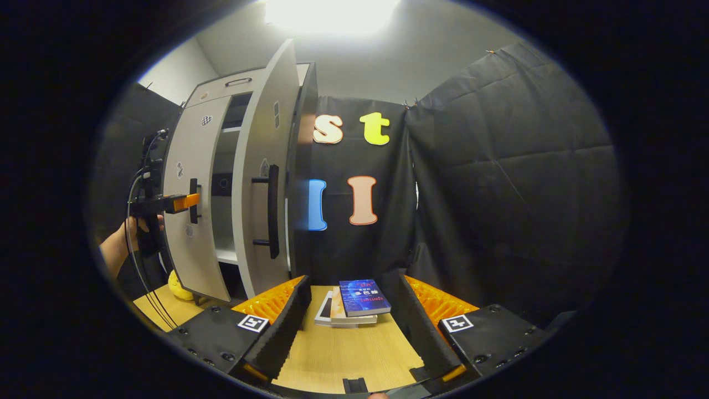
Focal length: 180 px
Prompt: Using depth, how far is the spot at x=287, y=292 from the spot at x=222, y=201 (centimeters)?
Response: 84.4 centimetres

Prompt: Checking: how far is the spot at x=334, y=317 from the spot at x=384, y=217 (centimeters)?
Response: 72.7 centimetres

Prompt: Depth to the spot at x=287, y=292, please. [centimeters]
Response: 11.3 centimetres

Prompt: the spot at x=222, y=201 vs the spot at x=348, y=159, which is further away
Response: the spot at x=348, y=159

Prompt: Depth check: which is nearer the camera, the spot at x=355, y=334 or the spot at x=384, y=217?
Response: the spot at x=355, y=334

